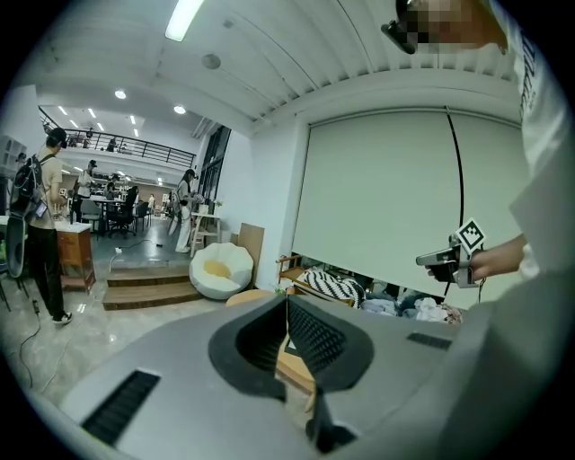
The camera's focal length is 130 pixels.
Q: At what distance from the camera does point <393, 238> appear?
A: Around 4 ft.
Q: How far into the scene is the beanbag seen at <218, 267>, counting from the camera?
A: Around 6 ft.
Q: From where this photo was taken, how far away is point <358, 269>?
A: Around 4 ft.
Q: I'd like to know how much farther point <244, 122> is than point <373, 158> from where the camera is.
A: Around 3 ft.
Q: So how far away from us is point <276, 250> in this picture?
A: Around 6 ft.
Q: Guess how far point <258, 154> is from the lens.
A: Around 7 ft.
